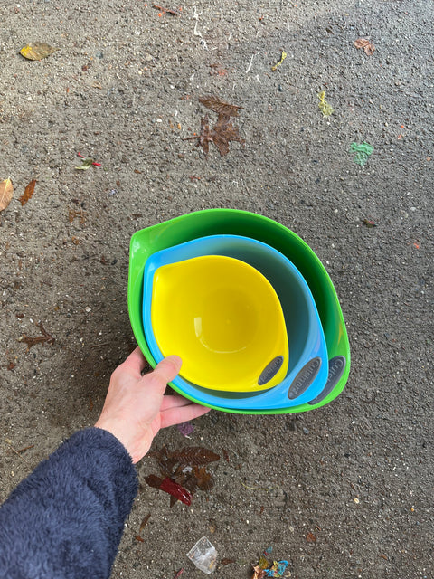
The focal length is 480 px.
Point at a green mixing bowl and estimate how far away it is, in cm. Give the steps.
Pixel: (273, 240)
Endpoints: (146, 227), (349, 346)
Span in the image = sqrt((349 - 146)**2 + (346 - 227)**2) = 235 px
Physical span ~ 26.2 cm
Depth = focal length * physical span / span in the image = 480 * 26.2 / 235 = 53.5 cm
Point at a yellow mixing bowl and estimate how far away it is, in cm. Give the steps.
Pixel: (221, 324)
Endpoints: (163, 266), (278, 382)
Span in the image = sqrt((278 - 163)**2 + (382 - 266)**2) = 163 px
Physical span ~ 19.5 cm
Depth = focal length * physical span / span in the image = 480 * 19.5 / 163 = 57.4 cm
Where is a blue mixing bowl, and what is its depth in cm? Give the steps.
Pixel: (294, 315)
Endpoints: (187, 242), (317, 396)
Span in the image = sqrt((317 - 187)**2 + (396 - 242)**2) = 202 px
Physical span ~ 22.3 cm
Depth = focal length * physical span / span in the image = 480 * 22.3 / 202 = 53.0 cm
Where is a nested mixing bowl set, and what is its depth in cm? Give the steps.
Pixel: (239, 312)
Endpoints: (136, 232), (340, 390)
Span in the image = sqrt((340 - 136)**2 + (390 - 232)**2) = 258 px
Physical span ~ 29.5 cm
Depth = focal length * physical span / span in the image = 480 * 29.5 / 258 = 54.9 cm
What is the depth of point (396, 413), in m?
0.612
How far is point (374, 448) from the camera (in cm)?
60.6
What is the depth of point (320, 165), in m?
0.638
